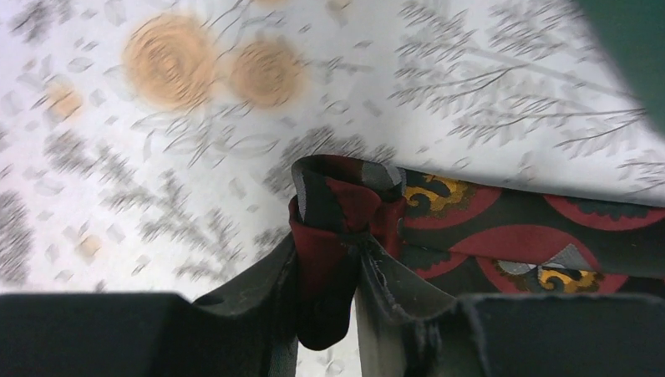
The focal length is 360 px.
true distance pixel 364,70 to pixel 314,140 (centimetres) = 3.6
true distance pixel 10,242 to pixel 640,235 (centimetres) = 28.2
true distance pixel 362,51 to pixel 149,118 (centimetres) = 9.7
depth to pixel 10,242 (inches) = 6.6
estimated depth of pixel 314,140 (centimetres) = 15.8
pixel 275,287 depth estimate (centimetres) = 8.4
